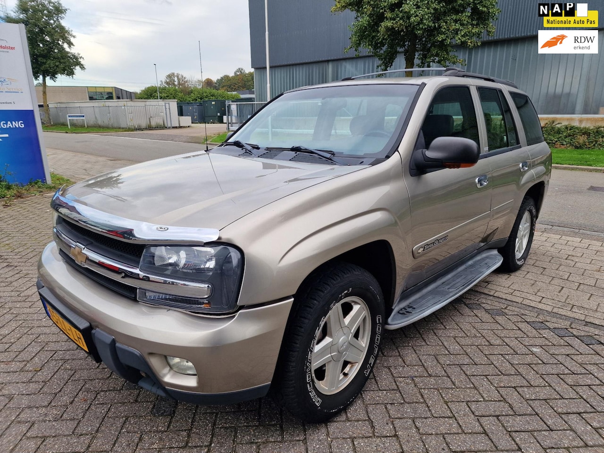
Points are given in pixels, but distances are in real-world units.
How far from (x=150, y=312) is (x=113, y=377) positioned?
1161 millimetres

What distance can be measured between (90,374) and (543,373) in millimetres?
2896

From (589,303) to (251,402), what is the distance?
3.14 meters

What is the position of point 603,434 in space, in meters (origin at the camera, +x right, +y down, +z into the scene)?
(1.56, 1.08, 2.20)

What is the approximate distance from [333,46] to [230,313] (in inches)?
1034

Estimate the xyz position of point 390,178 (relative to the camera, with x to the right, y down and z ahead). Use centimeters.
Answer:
(51, -28, 244)

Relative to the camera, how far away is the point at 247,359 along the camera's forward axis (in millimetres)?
1799

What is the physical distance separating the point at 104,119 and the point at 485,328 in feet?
125

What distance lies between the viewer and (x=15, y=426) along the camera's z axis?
7.38 feet

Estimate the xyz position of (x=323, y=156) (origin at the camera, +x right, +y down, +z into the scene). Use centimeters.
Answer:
(14, -45, 271)

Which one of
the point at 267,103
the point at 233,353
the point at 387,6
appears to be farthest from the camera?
the point at 387,6

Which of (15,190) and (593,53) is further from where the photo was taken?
(593,53)

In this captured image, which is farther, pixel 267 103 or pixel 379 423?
pixel 267 103

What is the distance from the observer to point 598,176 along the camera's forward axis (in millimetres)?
10805

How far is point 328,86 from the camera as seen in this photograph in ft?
11.4

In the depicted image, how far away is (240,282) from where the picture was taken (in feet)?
5.71

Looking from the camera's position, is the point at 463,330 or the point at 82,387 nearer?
the point at 82,387

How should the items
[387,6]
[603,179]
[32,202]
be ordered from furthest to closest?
[387,6] → [603,179] → [32,202]

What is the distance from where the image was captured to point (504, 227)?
3.89 m

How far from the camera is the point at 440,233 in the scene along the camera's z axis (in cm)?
284

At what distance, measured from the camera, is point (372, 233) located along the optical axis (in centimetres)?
224

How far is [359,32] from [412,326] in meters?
16.1

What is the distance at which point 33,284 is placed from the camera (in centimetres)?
402
